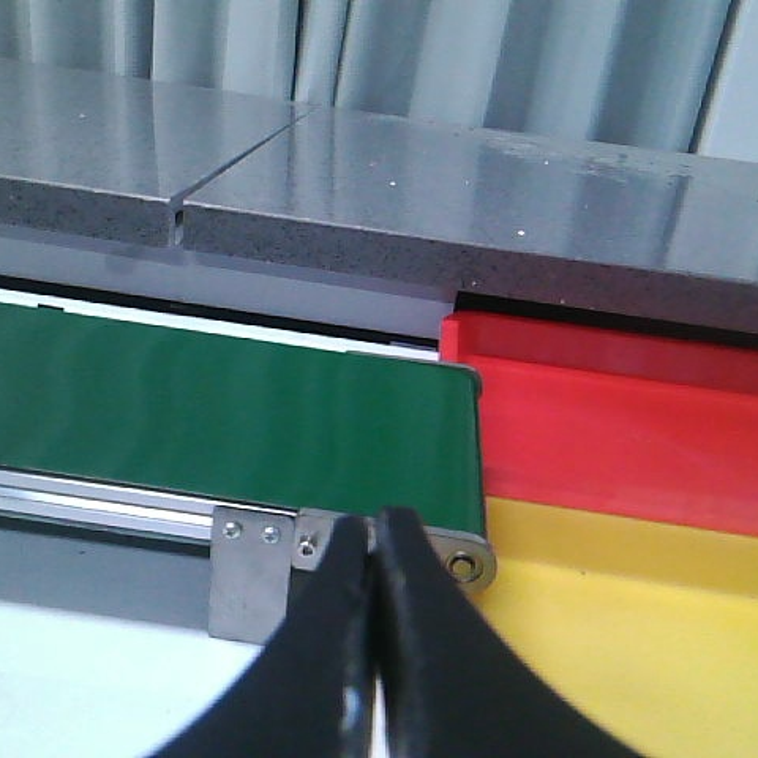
If the gripper moves 10 cm in the direction it points, is it still short of the yellow tray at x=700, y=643, or not? True or false?
True.
Check the wrist cam and decide if the hand goes up or down to aim at the yellow tray. Tell me briefly.
Needs to go down.
Relative to my fingertips, how far to the side is the yellow tray? In centimeters, please. Tell me briefly.
Estimate: 15 cm right.
